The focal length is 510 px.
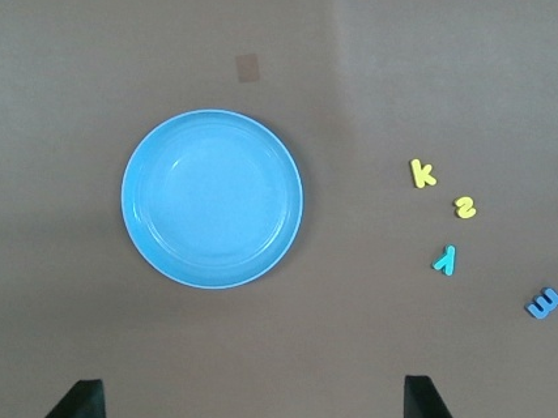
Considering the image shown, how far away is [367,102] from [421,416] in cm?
47.1

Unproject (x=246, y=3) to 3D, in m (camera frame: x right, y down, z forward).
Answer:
(-0.035, -0.224, 0.545)

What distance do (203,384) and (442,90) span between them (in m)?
0.44

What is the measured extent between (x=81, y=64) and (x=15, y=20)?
85mm

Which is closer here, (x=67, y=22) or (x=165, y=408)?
(x=67, y=22)

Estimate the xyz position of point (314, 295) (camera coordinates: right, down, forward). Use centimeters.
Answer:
(4.1, 10.2, 59.6)

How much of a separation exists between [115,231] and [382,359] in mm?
348

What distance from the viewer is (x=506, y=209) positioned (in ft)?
1.91

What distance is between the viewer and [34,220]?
582 mm

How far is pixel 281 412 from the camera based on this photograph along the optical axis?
2.027 ft

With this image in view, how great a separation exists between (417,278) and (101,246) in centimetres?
36.9

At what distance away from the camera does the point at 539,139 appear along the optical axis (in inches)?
22.38

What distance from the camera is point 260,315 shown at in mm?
599

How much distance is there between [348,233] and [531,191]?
217 mm

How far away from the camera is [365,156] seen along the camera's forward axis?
0.57m

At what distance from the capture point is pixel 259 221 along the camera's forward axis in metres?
0.57

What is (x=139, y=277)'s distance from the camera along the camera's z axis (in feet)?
1.94

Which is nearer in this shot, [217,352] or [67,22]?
[67,22]

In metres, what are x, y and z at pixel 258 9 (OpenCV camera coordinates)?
(-0.023, -0.217, 0.546)

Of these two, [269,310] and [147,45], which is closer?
[147,45]

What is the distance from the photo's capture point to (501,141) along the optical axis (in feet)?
1.87
